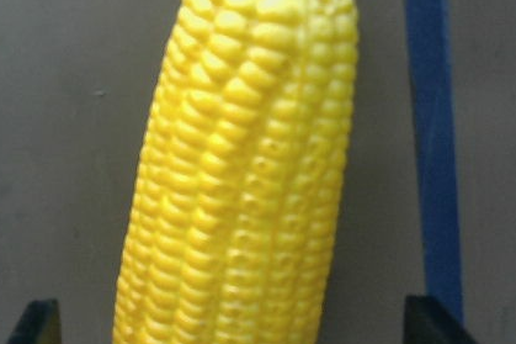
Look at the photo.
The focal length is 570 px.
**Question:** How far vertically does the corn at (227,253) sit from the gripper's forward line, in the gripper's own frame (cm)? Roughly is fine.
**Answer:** Up by 3 cm.

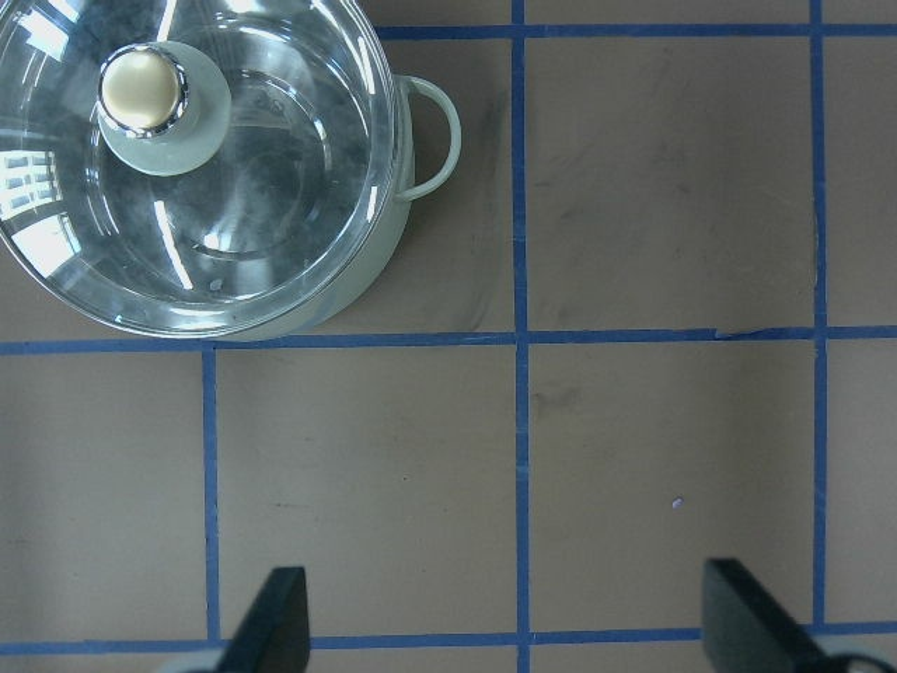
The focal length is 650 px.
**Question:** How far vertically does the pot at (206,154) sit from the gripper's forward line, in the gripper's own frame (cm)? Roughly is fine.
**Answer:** Up by 14 cm.

